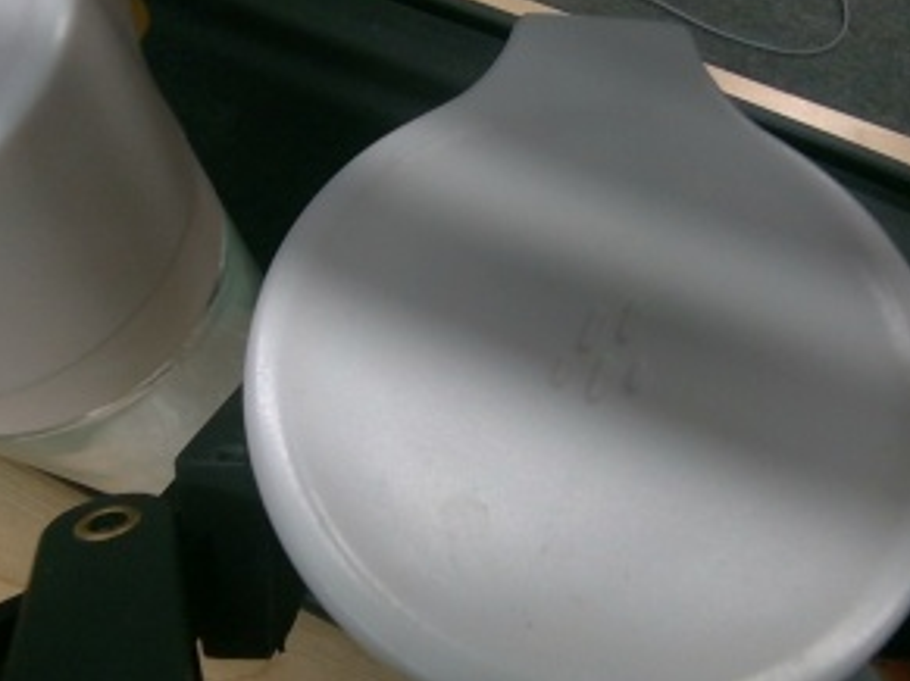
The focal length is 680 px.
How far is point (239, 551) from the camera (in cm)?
7.2
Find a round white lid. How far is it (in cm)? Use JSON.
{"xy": [601, 423], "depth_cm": 6.8}
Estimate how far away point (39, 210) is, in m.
0.072
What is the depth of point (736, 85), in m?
0.248
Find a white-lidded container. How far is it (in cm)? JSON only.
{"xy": [35, 248], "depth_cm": 7.4}
